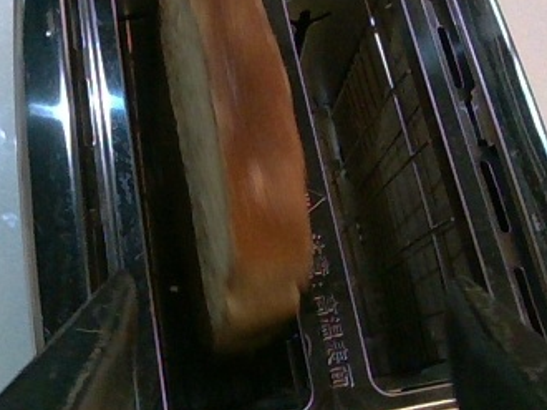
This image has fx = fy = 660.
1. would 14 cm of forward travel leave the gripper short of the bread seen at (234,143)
No.
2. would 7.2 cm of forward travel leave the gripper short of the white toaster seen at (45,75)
Yes.
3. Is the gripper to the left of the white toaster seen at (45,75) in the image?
No.
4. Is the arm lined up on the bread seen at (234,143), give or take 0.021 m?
Yes.
